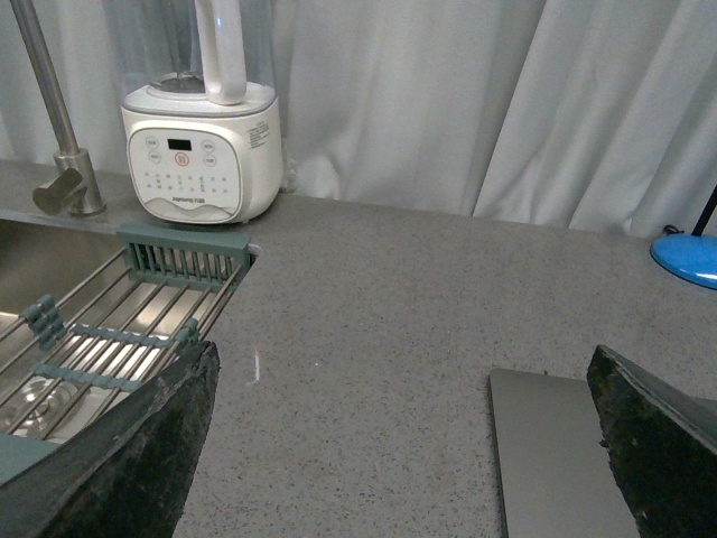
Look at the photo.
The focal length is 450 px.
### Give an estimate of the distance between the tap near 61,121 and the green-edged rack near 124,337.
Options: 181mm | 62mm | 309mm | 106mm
309mm

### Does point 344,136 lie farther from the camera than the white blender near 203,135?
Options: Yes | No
Yes

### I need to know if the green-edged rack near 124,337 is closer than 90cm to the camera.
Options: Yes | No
Yes

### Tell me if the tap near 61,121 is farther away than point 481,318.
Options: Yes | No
Yes

